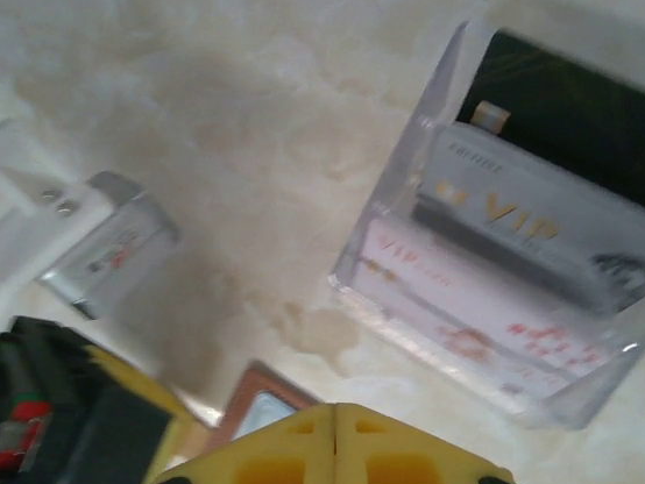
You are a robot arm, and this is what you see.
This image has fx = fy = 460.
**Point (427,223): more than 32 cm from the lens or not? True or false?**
false

